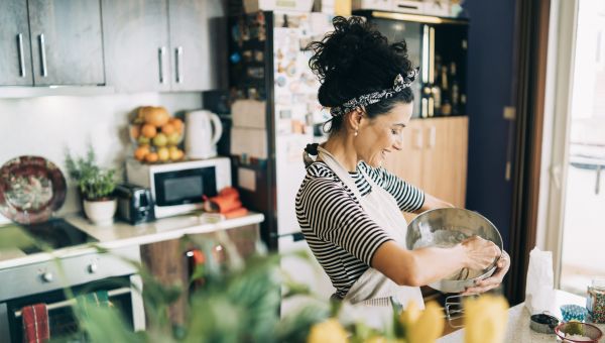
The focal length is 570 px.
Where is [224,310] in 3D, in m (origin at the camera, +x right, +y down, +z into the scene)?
(-0.06, 0.11, 0.46)

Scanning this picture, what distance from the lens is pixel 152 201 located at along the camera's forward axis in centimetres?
295

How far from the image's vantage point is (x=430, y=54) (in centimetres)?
359

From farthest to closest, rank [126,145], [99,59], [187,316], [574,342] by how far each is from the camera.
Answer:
1. [126,145]
2. [99,59]
3. [574,342]
4. [187,316]

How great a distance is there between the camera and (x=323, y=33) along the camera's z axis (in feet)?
10.1

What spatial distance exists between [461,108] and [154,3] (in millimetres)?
2069

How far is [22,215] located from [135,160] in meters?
0.62

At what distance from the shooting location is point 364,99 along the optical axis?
1.55m

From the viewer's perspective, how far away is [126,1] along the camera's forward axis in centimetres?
277

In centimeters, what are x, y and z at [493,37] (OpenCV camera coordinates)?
(125, -87, 374)

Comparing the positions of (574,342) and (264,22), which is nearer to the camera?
(574,342)

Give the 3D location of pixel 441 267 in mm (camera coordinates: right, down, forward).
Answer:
(338, 235, 1396)

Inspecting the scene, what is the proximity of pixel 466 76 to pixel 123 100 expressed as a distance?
216 cm

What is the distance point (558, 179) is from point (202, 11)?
230 cm

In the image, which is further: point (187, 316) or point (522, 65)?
point (522, 65)

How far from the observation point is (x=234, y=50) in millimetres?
3125

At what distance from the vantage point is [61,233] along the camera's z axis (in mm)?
2740

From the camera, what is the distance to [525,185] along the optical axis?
3508mm

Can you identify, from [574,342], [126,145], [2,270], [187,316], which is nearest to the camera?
[187,316]

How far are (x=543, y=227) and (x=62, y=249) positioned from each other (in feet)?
9.03

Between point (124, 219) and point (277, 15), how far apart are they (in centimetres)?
130

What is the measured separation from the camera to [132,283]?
59 centimetres
